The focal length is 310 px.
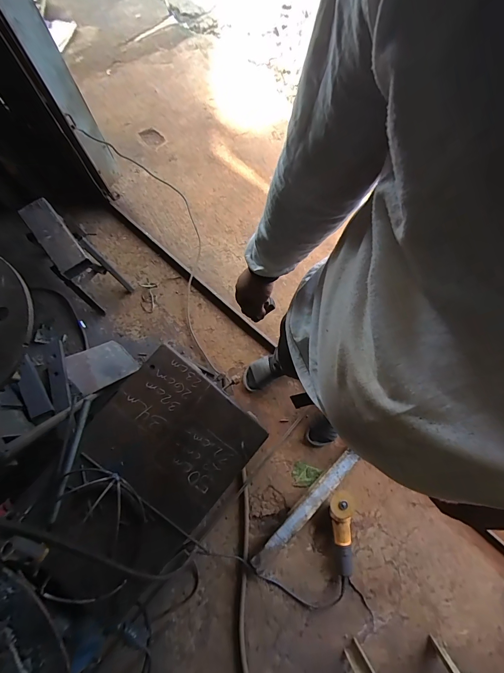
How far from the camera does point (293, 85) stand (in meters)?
1.871

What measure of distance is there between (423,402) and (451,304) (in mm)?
67

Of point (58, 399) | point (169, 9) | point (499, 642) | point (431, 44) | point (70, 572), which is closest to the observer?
point (431, 44)

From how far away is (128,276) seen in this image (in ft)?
4.361

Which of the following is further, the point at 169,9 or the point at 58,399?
the point at 169,9

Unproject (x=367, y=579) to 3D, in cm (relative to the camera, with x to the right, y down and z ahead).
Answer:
(41.1, 86.4, 111.4)

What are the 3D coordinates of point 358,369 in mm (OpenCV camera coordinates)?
(85, 26, 249)

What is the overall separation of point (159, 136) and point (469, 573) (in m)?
2.303

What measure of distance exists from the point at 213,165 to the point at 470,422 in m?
1.674

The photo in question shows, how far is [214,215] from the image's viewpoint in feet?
4.820

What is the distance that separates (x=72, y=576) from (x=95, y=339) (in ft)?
2.850

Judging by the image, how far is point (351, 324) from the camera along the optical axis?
26.3 centimetres

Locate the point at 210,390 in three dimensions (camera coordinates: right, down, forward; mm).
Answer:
(-96, 123, 722)

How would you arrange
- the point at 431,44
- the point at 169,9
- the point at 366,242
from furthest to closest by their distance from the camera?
the point at 169,9 > the point at 366,242 > the point at 431,44

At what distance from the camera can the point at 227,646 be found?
3.600ft

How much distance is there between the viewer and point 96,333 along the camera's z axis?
4.217ft

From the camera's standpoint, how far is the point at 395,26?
134 mm

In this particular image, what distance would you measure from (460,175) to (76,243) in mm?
1151

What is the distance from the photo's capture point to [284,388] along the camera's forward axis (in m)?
1.263

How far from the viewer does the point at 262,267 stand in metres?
0.503

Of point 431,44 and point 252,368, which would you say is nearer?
point 431,44

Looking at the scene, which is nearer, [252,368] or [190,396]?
[190,396]

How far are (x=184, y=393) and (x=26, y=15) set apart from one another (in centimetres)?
101.2
